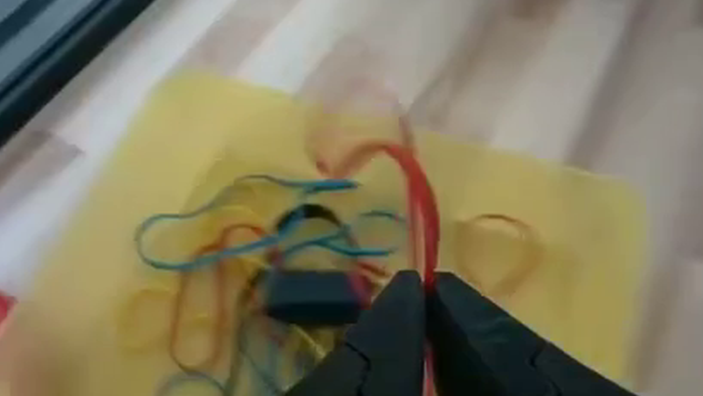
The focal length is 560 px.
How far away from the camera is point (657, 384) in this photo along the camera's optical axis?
0.28 meters

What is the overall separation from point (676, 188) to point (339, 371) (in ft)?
1.10

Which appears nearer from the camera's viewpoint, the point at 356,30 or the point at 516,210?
the point at 516,210

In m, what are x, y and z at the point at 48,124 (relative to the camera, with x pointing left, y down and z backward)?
(0.197, -0.048, -0.370)

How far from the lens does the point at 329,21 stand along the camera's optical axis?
0.41 metres

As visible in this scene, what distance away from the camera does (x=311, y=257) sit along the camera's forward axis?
1.030 feet

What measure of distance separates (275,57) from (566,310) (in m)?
0.25

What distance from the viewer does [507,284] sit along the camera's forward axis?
0.31m

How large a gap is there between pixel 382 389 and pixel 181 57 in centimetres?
37.5

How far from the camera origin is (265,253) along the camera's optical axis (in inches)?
12.40

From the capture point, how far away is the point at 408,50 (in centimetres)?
39.3

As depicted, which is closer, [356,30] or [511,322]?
[511,322]

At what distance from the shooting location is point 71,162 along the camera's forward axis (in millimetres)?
356

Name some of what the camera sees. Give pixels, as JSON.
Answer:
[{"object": "thin red rubber band", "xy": [423, 209]}]

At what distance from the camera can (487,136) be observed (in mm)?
355

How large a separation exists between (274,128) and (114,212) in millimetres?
109

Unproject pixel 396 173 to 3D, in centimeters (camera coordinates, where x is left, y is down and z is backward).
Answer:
(-2.8, -1.5, -34.4)

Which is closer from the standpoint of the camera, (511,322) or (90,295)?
(511,322)
